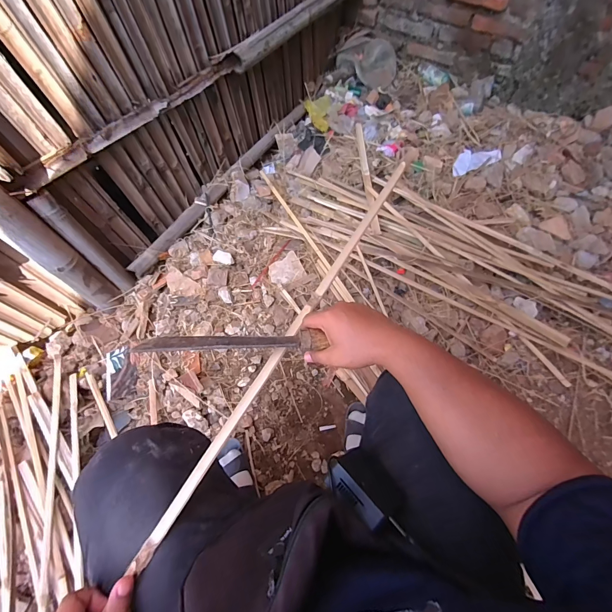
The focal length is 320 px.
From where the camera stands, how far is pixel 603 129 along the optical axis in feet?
3.82

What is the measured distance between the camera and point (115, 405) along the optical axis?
808mm

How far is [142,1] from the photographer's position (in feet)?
2.27

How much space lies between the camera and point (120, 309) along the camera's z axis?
2.960 ft

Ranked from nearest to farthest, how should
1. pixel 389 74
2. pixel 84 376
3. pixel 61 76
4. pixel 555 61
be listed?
1. pixel 61 76
2. pixel 84 376
3. pixel 555 61
4. pixel 389 74

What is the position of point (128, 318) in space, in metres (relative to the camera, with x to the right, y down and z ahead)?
(-0.494, 0.034, 0.881)

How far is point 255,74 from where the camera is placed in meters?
1.06

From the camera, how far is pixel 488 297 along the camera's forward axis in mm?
875

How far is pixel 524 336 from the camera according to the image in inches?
33.00

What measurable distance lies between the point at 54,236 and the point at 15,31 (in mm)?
367

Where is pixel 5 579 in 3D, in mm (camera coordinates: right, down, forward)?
(-592, 539, 625)

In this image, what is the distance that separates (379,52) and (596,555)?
5.334 ft

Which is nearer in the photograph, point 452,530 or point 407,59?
point 452,530

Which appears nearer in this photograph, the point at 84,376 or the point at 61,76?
the point at 61,76

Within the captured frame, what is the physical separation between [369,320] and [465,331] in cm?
58.8

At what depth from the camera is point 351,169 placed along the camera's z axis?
45.87 inches

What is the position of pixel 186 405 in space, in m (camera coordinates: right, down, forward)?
(-0.305, 0.253, 0.809)

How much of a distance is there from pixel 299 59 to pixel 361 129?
0.37m

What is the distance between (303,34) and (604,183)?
116.7 cm

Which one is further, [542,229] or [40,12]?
[542,229]

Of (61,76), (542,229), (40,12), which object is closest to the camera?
(40,12)

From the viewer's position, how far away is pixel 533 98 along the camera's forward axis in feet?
4.06

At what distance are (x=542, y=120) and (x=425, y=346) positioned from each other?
1.36 m
